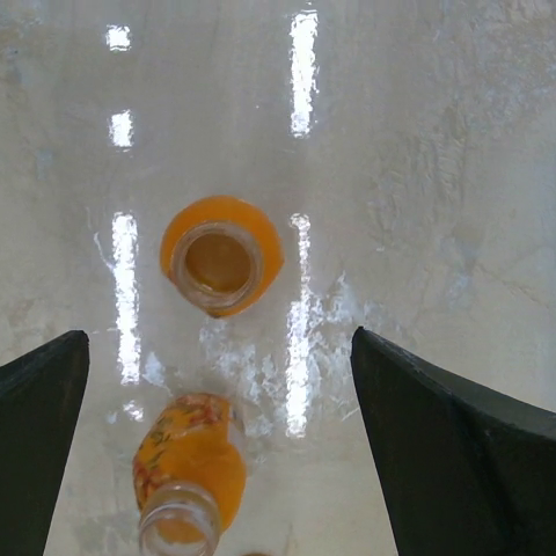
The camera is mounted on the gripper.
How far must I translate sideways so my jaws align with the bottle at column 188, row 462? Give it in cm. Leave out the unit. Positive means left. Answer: +1.7
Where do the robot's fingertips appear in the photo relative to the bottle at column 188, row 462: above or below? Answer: above
